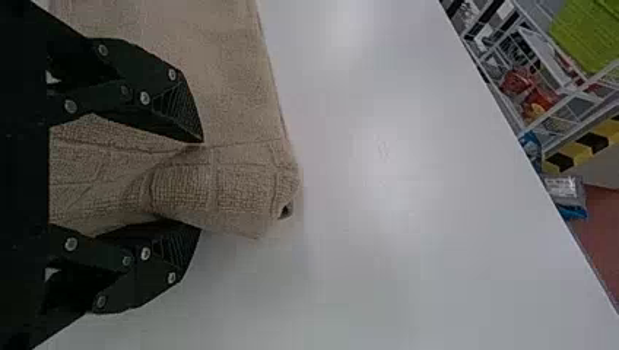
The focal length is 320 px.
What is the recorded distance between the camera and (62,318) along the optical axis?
0.347 ft

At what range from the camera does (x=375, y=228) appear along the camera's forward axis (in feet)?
0.797

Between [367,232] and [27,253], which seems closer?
[27,253]

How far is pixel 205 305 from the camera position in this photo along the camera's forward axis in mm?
173

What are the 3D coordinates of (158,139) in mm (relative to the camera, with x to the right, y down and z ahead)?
(-101, -22, 204)

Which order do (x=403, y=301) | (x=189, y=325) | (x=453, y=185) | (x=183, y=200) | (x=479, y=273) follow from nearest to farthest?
(x=189, y=325) < (x=183, y=200) < (x=403, y=301) < (x=479, y=273) < (x=453, y=185)

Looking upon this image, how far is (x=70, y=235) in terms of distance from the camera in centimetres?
10.9

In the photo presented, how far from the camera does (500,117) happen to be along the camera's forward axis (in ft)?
1.361

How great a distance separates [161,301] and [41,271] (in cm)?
8.6

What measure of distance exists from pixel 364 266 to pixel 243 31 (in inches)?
9.49

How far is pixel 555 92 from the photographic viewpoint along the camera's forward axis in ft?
5.213

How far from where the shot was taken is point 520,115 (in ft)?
4.795

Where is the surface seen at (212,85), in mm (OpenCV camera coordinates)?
(-84, -73, 260)

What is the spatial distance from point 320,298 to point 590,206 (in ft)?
8.476

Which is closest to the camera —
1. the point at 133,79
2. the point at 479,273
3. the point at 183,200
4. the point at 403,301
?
the point at 133,79

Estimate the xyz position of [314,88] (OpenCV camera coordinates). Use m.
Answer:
(0.000, -0.084, 0.311)

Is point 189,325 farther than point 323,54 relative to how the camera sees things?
No

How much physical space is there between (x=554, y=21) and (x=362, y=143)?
60.91 inches

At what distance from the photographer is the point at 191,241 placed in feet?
0.592

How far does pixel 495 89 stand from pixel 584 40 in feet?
1.183

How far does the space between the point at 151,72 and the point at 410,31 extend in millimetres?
418

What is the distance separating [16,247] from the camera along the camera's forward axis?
0.289 ft

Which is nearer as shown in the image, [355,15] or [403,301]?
[403,301]
